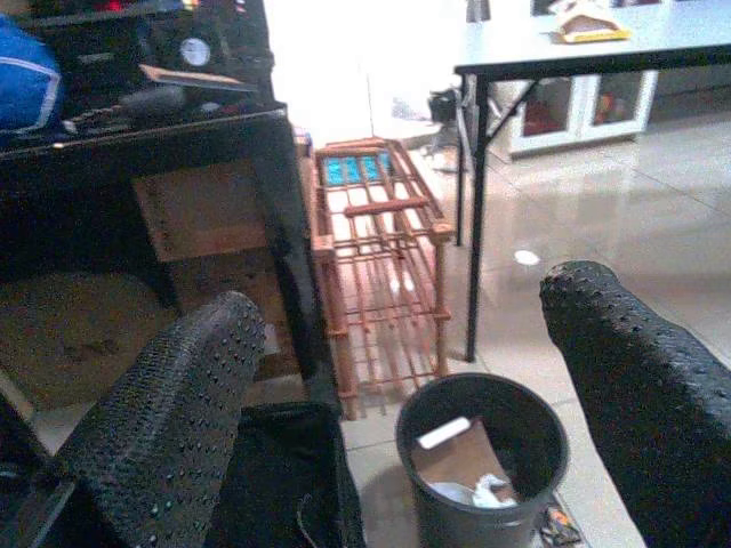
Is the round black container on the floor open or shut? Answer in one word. Open
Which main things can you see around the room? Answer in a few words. Trash can, wooden rack, tables, cardboard boxes, white cabinet
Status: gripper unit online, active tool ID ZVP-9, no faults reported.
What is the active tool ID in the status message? The active tool ID is ZVP-9.
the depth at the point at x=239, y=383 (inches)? 3.5 inches
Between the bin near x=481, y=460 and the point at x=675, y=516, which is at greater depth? the bin near x=481, y=460
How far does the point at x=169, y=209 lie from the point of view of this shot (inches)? 30.1 inches
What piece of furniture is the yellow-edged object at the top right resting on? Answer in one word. Table
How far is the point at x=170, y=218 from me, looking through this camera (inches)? 30.5 inches
